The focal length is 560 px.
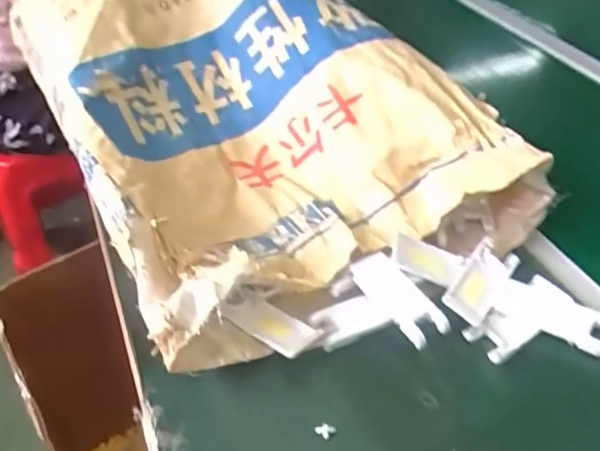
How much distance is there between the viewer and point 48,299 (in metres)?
1.106

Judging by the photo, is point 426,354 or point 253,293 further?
point 253,293

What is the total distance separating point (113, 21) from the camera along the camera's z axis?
0.716 meters

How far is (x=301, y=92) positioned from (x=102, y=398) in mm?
867

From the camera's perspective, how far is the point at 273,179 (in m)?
0.636

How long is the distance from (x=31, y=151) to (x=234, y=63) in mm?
815

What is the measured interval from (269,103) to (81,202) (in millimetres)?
1531

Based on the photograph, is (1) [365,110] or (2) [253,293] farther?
(1) [365,110]

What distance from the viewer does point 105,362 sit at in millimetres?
1143

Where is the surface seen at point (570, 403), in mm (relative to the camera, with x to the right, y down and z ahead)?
(225, 148, 471)

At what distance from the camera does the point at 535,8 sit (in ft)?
4.750

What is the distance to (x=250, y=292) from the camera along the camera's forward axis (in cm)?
55.9

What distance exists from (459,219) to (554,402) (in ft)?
0.739

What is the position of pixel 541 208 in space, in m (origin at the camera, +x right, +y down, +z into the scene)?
(0.255, -0.018, 0.599)

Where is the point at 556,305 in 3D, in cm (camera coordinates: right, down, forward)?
(24.2, 7.5, 53.4)

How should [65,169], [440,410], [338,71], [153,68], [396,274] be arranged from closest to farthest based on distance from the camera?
[440,410] → [396,274] → [338,71] → [153,68] → [65,169]

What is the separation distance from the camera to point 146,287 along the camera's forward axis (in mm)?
483

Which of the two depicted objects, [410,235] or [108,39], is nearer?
[410,235]

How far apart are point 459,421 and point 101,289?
2.640 feet

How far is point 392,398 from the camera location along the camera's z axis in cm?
47.8

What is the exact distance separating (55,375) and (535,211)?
3.281 feet

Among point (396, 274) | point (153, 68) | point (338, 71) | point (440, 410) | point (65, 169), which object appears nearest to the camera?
point (440, 410)

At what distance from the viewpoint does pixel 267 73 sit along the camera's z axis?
68.2cm
